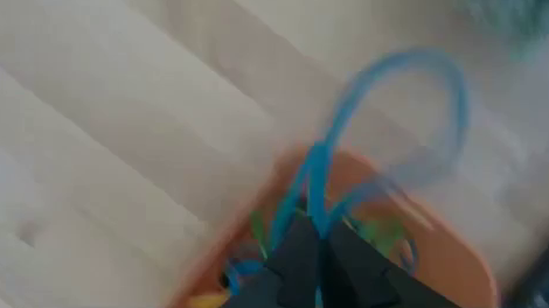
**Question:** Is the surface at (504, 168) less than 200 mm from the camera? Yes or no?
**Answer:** no

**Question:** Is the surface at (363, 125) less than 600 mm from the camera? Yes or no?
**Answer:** yes

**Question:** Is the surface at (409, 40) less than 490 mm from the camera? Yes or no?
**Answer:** yes

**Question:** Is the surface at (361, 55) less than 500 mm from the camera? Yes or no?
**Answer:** yes

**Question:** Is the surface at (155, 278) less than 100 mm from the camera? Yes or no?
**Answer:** no

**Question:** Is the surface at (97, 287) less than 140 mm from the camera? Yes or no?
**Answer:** no

